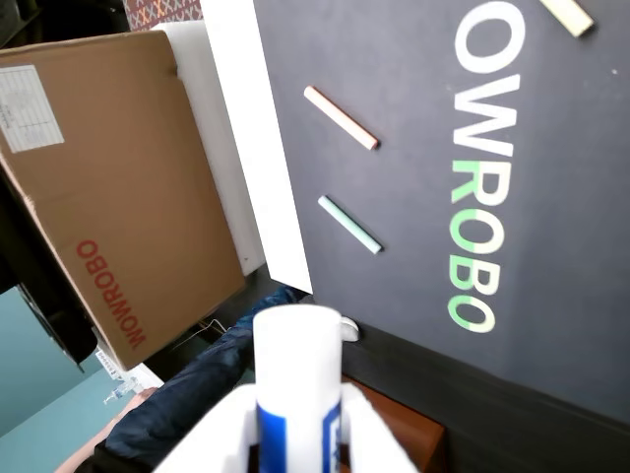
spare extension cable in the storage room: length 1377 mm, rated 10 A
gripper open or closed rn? Partly open, around a white and blue object
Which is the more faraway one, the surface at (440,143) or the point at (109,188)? The point at (109,188)
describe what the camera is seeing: A wrist-camera view of a dark mat with chalk-like sticks and printed lettering, a cardboard box off to the left, and a white and blue cylindrical object in front of the gripper.
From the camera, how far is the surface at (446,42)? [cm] 22.2cm
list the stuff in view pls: A cardboard box, a dark mat with lettering, three chalk-like sticks, a white and blue cylindrical object, part of the gripper, and a person's arm.
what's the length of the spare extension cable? 1377 mm
